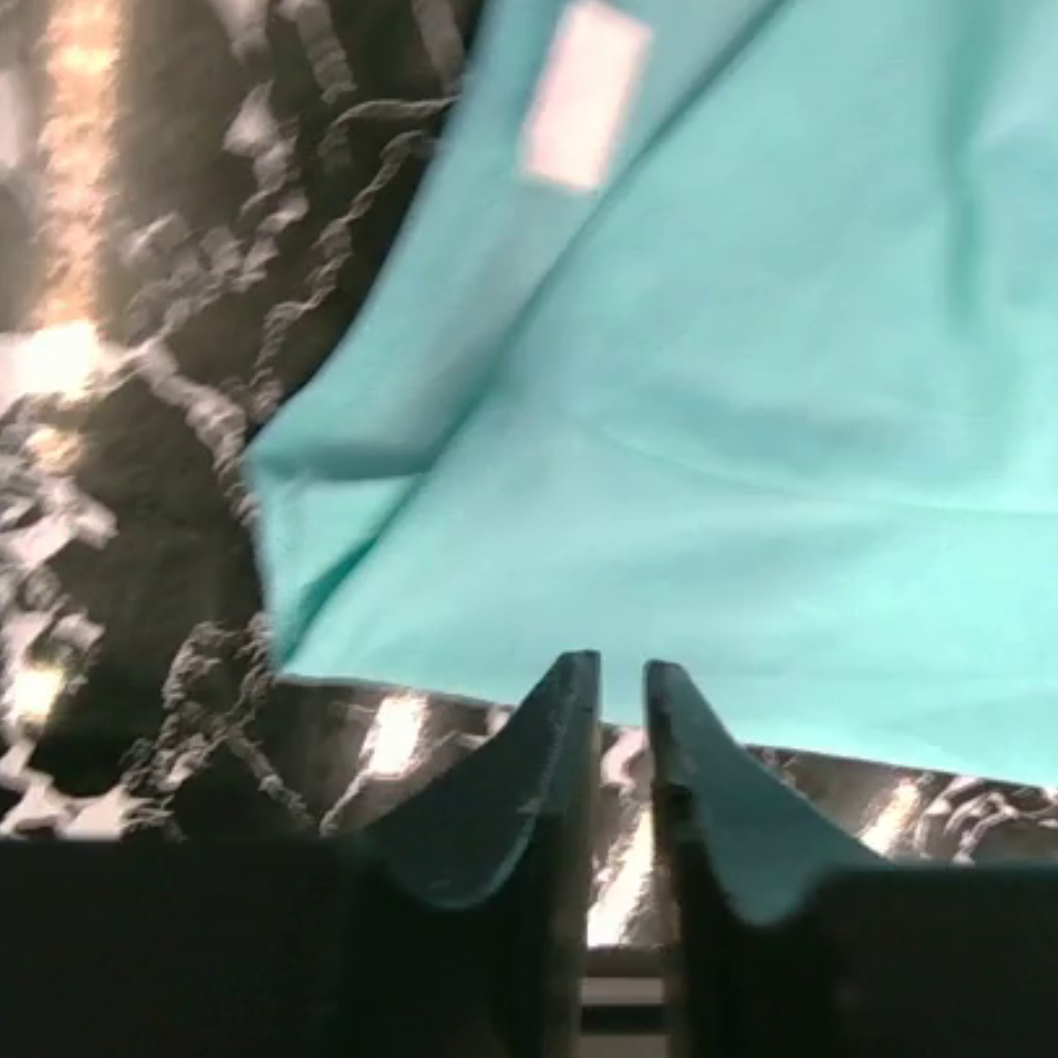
The longest measurement of the white tag is around three centimetres.
The cloth appears at a camera distance of twenty-two centimetres.
The white tag is at a depth of seventeen centimetres.
